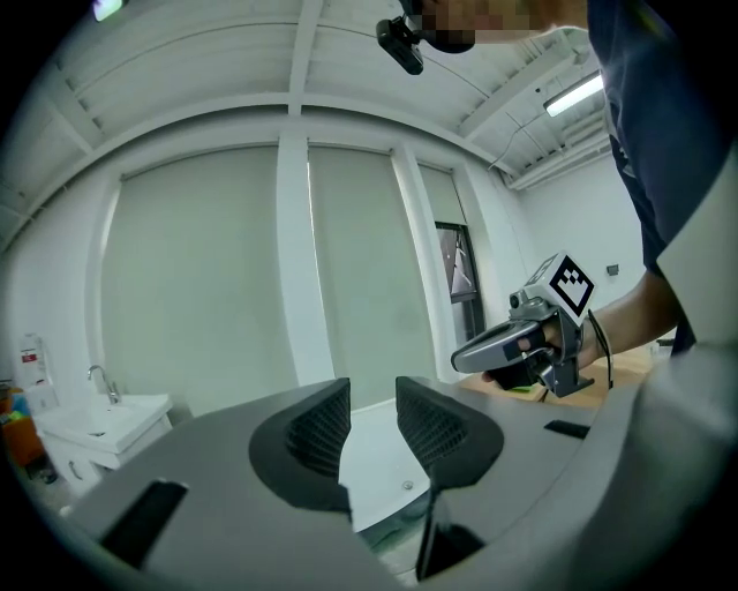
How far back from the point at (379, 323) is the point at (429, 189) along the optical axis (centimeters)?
Roughly 33.7cm.
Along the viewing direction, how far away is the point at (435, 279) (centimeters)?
Estimated at 119.9cm.
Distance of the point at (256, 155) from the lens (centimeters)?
95.3cm, roughly.
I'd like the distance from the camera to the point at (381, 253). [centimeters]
Looks like 124.4cm.
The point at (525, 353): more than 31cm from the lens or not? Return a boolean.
false
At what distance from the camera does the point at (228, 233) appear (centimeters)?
The camera is 87.3cm from the point at (228, 233).
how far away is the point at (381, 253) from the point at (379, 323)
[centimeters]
That's roughly 50.7cm.
